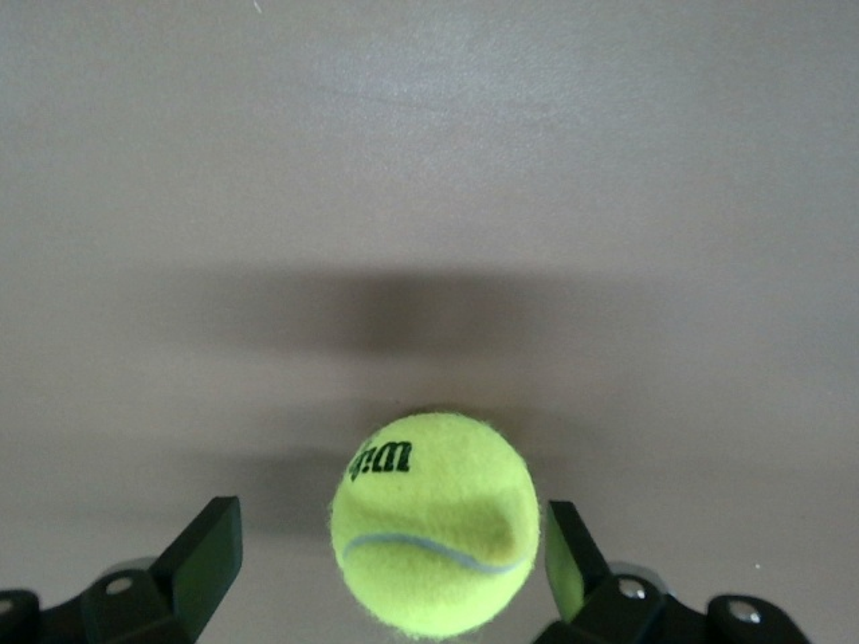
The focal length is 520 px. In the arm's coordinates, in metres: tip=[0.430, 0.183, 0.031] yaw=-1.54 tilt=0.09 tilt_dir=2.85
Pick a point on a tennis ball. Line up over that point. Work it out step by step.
Tennis ball: pixel (436, 509)
Spot straight below the gripper: (398, 513)
Gap right in the image ≈ 0.012 m
Gap up in the image ≈ 0.012 m
Image right, in the arm's axes = (cos(yaw), sin(yaw)) = (cos(-1.54), sin(-1.54)) = (0.031, -1.000)
Image up, in the arm's axes = (-sin(yaw), cos(yaw)) = (1.000, 0.031)
Move = gap right · image right + gap up · image up = 0.012 · (0.031, -1.000) + 0.012 · (1.000, 0.031) = (0.012, -0.012) m
Target = tip + move = (0.430, 0.183) + (0.012, -0.012) = (0.442, 0.171) m
Distance to move = √(0.012² + (-0.012)²) = 0.017 m
Lined up to begin with (within 0.02 m)? 0.017 < 0.02, so yes
